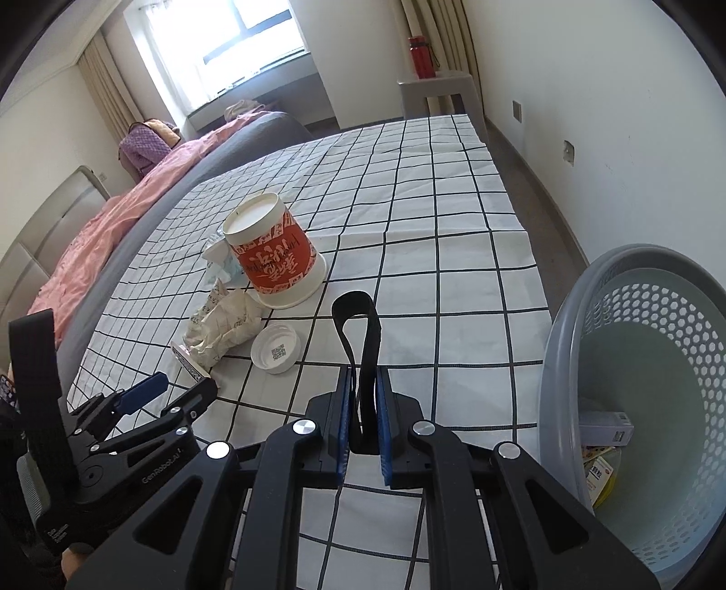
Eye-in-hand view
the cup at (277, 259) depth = 8.0 in
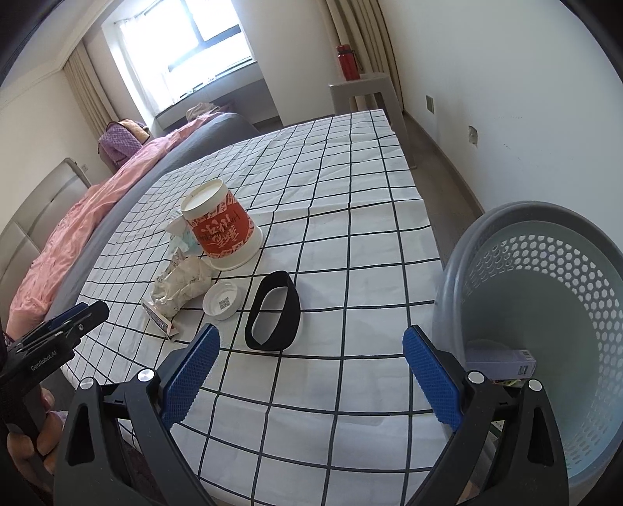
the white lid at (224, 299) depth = 8.7 in
